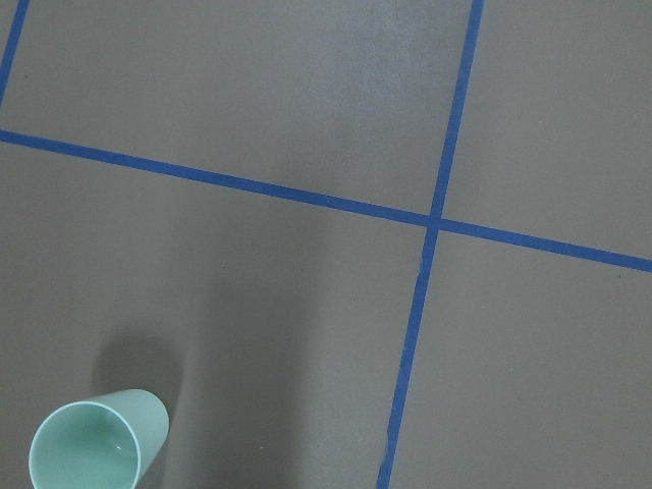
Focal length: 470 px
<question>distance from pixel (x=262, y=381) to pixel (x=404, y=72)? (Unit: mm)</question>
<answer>Roughly 294mm.</answer>
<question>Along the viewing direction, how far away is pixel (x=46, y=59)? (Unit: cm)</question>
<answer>Roughly 41.9cm.</answer>
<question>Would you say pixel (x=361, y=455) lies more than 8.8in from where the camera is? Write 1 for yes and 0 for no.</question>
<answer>1</answer>
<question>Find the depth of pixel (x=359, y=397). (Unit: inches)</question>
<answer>Roughly 15.6in.</answer>
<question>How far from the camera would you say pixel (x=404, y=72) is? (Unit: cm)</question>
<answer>Roughly 41.3cm.</answer>
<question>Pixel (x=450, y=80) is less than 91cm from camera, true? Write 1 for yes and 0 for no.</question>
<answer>1</answer>
